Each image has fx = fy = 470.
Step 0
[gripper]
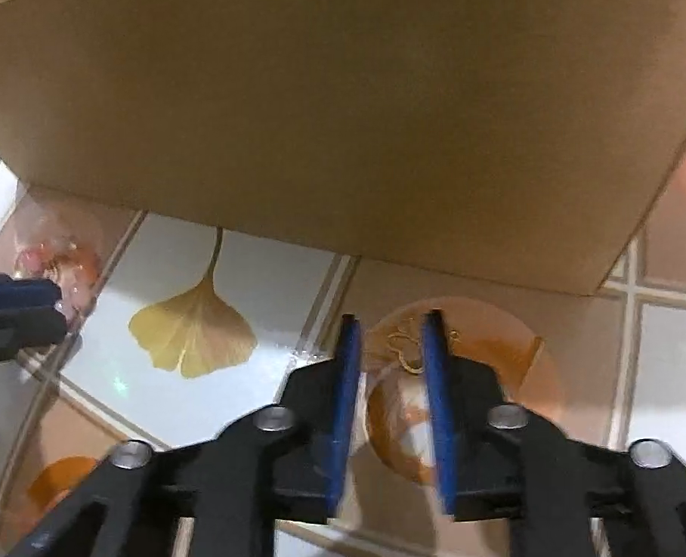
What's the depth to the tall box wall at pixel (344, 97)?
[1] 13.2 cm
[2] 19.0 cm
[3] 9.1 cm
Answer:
[3]
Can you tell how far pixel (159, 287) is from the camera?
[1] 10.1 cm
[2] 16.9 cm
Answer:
[2]
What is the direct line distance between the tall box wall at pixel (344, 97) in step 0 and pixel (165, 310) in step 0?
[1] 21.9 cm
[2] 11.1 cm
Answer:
[2]
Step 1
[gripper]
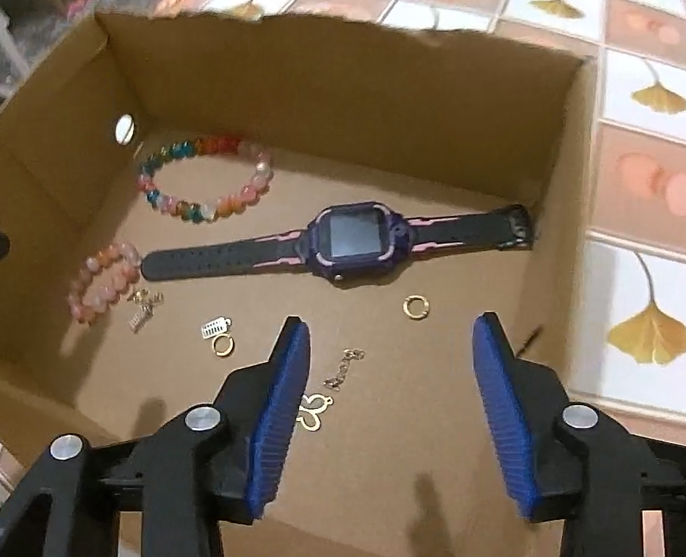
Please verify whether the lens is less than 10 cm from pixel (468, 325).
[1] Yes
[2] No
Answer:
[2]
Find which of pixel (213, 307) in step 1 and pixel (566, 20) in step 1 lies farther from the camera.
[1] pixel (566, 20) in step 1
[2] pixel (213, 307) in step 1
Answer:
[1]
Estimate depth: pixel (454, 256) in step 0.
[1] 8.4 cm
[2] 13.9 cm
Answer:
[2]
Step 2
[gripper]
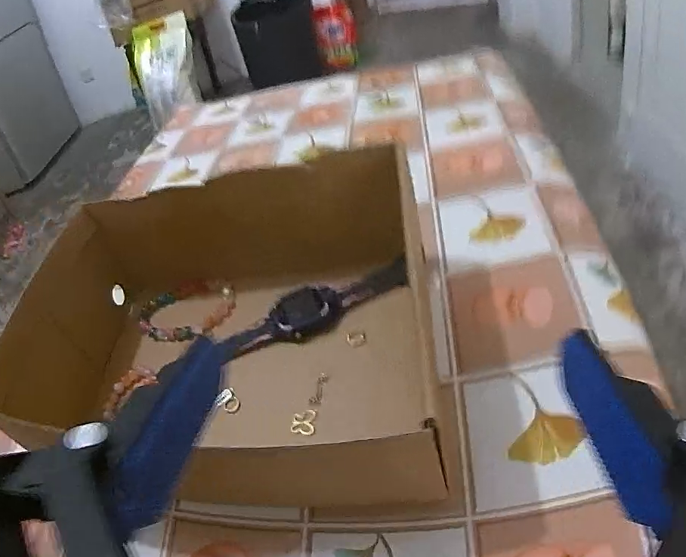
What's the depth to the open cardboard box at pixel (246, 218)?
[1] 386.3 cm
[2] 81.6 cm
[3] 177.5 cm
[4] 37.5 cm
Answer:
[4]
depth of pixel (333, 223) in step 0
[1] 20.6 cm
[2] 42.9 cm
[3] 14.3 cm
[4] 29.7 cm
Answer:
[3]
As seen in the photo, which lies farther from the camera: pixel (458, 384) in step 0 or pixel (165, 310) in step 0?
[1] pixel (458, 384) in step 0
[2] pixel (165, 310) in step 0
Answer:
[2]
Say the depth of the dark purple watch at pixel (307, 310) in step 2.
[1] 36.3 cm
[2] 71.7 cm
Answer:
[1]
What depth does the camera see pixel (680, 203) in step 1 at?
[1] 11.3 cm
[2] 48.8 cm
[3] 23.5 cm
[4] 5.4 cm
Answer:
[3]
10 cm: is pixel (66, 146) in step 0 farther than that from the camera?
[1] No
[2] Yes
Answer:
[2]
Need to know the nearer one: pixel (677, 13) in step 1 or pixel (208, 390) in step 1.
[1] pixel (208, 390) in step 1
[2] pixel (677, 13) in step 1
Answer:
[1]
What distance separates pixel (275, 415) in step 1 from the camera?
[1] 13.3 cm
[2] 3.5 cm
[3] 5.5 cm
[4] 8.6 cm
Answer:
[4]
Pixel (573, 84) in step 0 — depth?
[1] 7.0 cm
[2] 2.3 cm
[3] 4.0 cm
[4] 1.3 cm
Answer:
[1]
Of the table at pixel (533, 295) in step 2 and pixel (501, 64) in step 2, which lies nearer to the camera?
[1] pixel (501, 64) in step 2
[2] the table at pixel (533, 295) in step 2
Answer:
[2]
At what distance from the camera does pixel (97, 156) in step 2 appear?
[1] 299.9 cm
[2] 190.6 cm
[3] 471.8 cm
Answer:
[2]
